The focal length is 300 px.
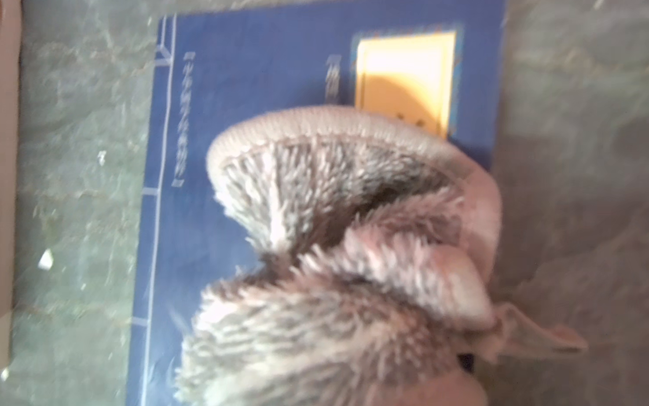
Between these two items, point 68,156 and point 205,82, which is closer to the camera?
point 205,82

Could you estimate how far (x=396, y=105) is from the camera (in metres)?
0.096

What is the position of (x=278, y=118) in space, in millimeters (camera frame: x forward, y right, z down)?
(75, -11, -19)

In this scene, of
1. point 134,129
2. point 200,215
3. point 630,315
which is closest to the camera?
point 630,315

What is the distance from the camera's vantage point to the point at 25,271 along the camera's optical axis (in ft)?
0.572

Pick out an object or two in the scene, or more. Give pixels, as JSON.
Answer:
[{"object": "fluffy grey cloth", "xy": [337, 290]}]

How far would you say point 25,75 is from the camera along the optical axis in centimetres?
17.8

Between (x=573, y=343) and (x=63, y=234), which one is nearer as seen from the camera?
(x=573, y=343)

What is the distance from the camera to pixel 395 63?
97 millimetres

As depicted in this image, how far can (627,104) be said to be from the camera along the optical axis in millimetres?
82

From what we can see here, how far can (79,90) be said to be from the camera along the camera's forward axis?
16.4 cm

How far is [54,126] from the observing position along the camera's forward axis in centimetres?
17.0

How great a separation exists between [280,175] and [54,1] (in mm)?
187

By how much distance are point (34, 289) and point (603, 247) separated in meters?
0.256

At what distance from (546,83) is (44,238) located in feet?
0.781

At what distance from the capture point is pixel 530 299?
0.089m

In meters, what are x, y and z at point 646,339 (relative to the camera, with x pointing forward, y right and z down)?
(0.079, 0.096, 0.038)

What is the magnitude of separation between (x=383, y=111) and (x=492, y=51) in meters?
0.037
